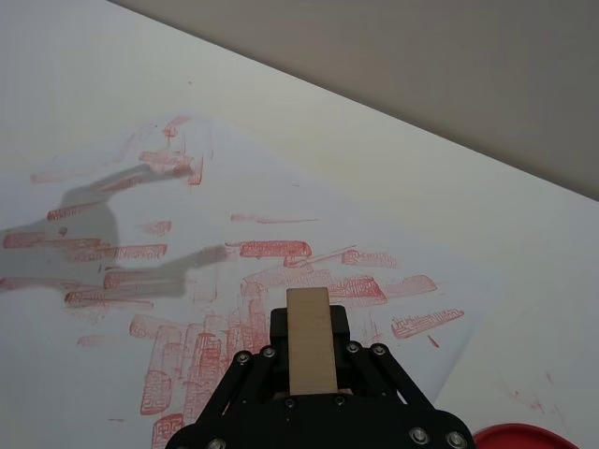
In the depth comparison of the stamp at (311, 341) and pixel (84, 222), the closer one is the stamp at (311, 341).
Of pixel (22, 25) and pixel (223, 119), the one in front from the camera's view is pixel (223, 119).
Straight-line distance, the paper at (177, 282) to pixel (223, 119): 17 cm.
